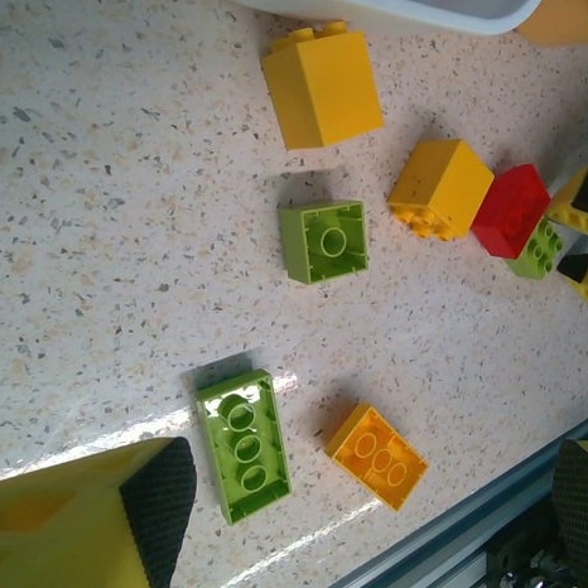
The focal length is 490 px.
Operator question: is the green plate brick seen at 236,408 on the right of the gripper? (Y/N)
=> N
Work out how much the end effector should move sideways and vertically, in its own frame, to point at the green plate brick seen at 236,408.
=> 0.059 meters to the left / 0.069 meters down
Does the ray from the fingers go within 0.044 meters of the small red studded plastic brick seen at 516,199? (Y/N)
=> N
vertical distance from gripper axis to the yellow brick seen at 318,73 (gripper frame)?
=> 0.060 meters up
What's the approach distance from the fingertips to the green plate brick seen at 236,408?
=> roughly 0.094 meters
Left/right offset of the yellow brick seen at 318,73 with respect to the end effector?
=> 0.022 meters to the left
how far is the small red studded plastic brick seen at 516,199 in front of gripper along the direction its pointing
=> roughly 0.206 meters
